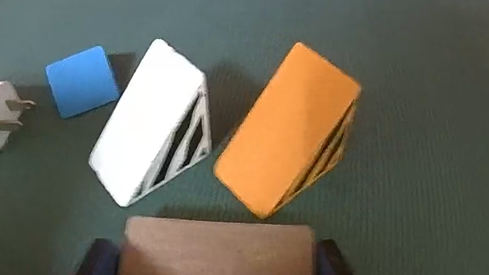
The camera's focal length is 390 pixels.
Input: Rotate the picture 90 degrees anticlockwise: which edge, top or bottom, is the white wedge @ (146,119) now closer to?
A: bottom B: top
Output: A: bottom
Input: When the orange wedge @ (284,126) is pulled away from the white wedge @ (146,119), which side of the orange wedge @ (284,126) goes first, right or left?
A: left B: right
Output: B: right
